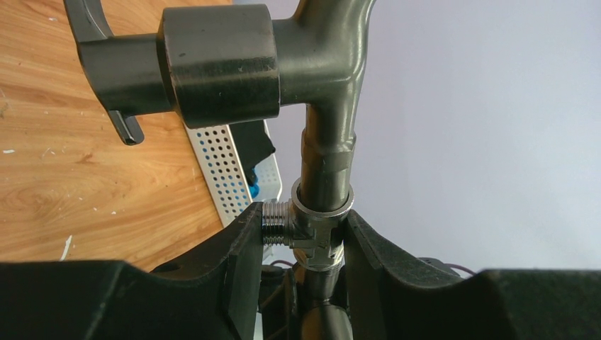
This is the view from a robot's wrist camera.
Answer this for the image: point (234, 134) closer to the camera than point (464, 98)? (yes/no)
yes
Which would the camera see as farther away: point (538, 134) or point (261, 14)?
point (538, 134)
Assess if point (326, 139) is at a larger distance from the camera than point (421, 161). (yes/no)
no
